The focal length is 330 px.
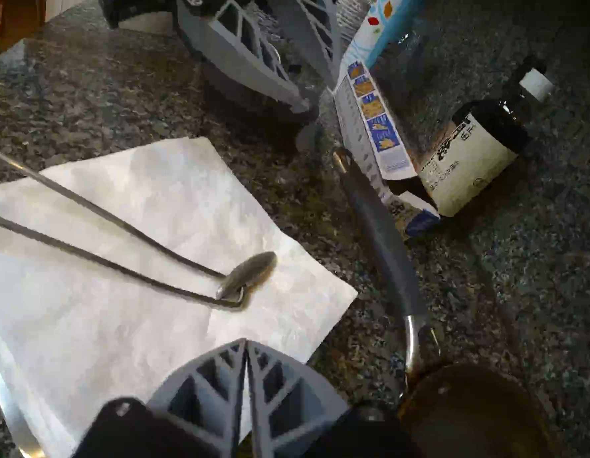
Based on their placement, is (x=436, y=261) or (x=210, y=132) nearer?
(x=210, y=132)

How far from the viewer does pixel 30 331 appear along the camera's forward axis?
104mm

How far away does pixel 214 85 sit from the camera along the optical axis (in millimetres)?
342

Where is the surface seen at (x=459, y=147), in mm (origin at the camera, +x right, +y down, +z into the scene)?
(176, -88, 353)

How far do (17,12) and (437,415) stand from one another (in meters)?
2.317

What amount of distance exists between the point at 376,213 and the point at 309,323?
113 millimetres

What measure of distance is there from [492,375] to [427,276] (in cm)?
12.9

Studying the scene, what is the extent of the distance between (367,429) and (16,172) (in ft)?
0.882

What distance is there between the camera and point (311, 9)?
6.68 inches

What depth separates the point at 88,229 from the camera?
5.92 inches

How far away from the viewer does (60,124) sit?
24.8cm

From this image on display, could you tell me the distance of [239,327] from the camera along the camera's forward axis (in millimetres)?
156

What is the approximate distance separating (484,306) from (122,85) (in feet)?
1.552

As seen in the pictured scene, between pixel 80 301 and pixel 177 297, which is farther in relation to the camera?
pixel 177 297

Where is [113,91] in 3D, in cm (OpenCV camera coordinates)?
(-18.6, -14.8, 31.2)

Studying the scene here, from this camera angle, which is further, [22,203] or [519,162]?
[519,162]

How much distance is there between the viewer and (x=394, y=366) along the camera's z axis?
0.249 m

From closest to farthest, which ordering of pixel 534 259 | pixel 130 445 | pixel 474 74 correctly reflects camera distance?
pixel 130 445, pixel 534 259, pixel 474 74

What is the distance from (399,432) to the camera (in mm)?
67

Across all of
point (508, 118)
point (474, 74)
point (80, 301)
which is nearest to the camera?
point (80, 301)

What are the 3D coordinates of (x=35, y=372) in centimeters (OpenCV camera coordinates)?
(-9.5, 5.3, 9.6)

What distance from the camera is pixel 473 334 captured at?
0.325 meters

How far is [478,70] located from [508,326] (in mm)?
391
